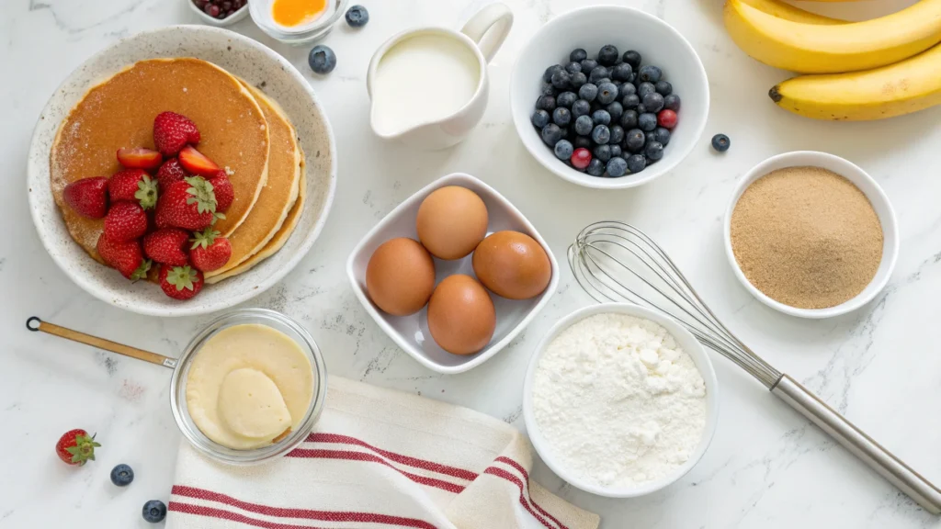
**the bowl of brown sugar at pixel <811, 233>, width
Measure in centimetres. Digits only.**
13.1

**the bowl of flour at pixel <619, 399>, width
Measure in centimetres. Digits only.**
14.0

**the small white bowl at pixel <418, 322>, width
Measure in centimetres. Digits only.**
15.0

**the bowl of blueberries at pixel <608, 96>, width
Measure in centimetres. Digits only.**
14.8

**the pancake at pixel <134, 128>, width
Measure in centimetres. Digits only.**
15.8

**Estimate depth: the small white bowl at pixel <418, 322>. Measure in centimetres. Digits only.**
74.6

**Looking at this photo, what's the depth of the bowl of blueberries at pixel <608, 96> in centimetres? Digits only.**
71.7

